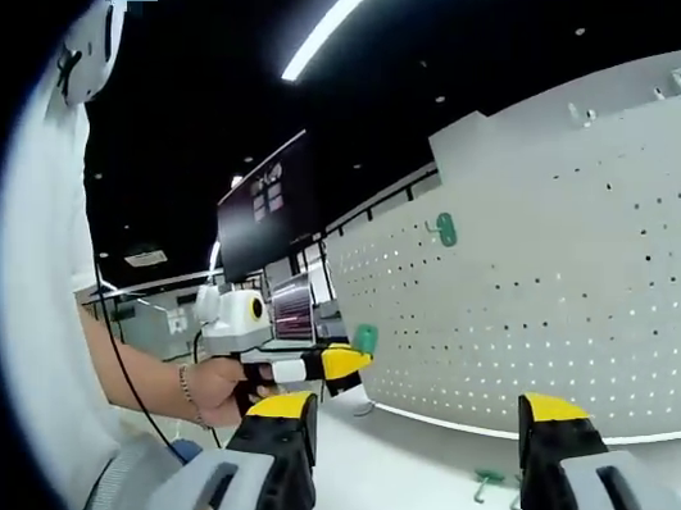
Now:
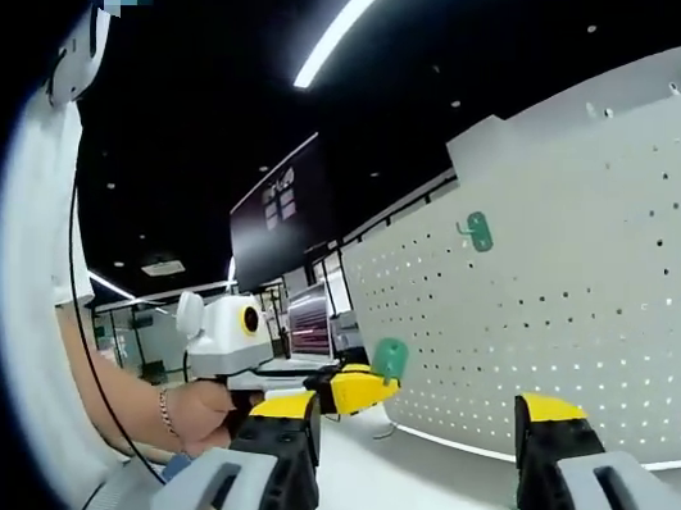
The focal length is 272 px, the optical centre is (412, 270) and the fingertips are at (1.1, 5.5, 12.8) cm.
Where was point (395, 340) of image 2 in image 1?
[372, 324]
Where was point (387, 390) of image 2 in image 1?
[367, 357]
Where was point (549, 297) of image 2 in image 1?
[522, 283]
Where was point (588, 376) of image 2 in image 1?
[558, 353]
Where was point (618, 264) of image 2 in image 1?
[580, 257]
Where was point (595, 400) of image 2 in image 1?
[566, 375]
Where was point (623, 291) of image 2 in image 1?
[591, 279]
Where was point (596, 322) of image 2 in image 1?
[566, 305]
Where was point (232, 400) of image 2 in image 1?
[244, 371]
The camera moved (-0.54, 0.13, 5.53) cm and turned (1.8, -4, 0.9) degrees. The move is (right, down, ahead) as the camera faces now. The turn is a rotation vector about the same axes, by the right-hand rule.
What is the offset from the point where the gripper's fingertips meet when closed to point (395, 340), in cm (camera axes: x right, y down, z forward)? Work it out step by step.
Same point in image 1: (372, 324)
Lens distortion: small
With the camera's turn undone = (372, 324) rotated by (-1.8, 4, -0.9) degrees = (392, 333)
Parallax in y = 333 - 340 = -7 px, too small to triangulate
Depth ≈ 19.9 cm
Right of the camera ≈ -1.3 cm
Down from the camera ≈ 5.3 cm
From the fingertips = (right, down, depth) - fingertips = (-1.3, 5.3, 19.9) - (1.1, 5.5, 12.8) = (-2.4, -0.2, 7.1) cm
If I closed now, would that point be between the fingertips? no
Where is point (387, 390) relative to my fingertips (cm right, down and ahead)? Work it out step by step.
Same point in image 1: (367, 357)
Lens distortion: too large to triangulate
Depth ≈ 18.3 cm
Right of the camera ≈ -1.8 cm
Down from the camera ≈ 8.7 cm
From the fingertips = (right, down, depth) - fingertips = (-1.8, 8.7, 18.3) - (1.1, 5.5, 12.8) = (-2.9, 3.2, 5.5) cm
If I closed now, would that point be between the fingertips? no
